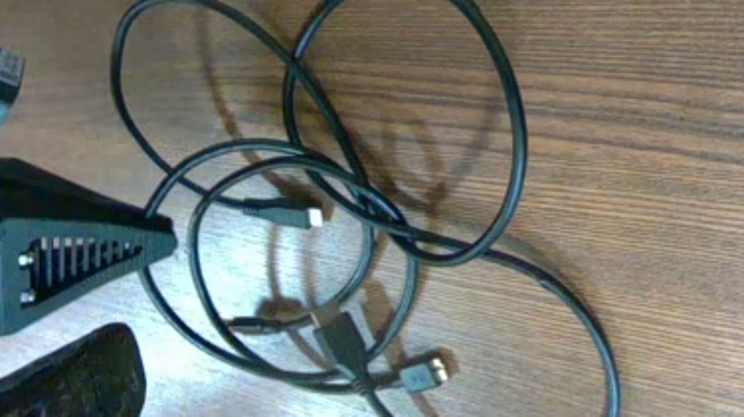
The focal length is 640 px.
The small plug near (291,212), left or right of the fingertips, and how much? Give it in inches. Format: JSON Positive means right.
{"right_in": -3.6}

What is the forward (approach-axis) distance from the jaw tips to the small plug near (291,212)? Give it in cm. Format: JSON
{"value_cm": 22.4}

